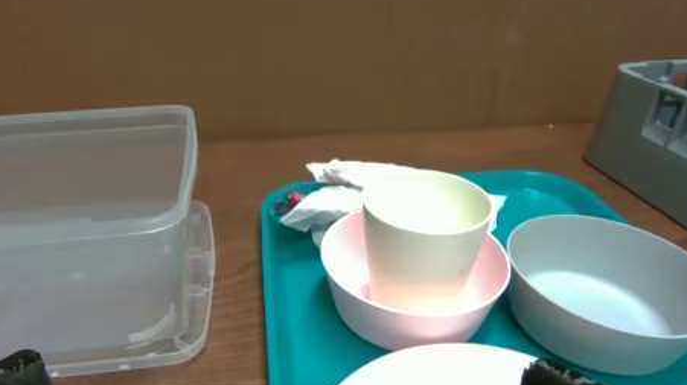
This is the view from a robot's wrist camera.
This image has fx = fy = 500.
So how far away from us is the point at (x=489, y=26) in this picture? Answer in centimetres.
59.9

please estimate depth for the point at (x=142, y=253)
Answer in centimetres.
25.8

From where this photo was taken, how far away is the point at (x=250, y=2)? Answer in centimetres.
53.0

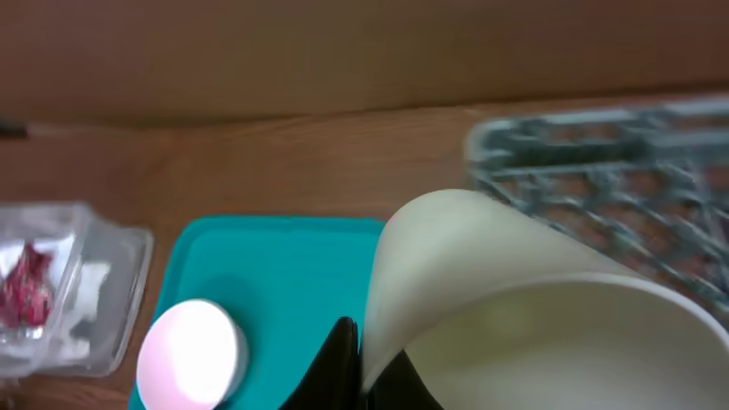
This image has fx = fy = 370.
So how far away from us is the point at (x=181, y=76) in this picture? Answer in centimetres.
45.7

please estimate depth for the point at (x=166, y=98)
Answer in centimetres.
50.8

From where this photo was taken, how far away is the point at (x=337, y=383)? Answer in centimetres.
6.2

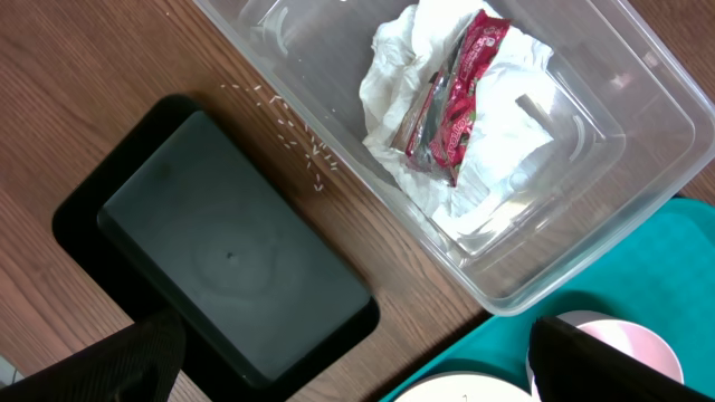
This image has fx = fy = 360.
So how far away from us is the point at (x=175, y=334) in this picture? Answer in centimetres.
9.1

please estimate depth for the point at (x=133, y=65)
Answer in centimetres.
34.2

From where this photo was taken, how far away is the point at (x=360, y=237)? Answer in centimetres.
35.2

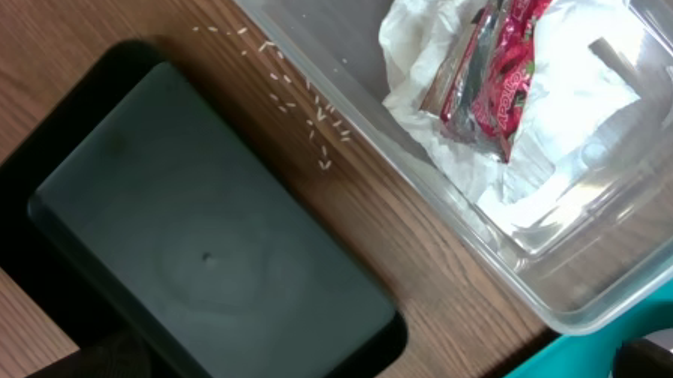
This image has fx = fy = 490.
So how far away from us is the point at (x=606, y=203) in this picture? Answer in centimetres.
31.6

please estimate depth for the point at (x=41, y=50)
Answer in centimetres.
37.1

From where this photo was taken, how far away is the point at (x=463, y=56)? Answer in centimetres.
25.9

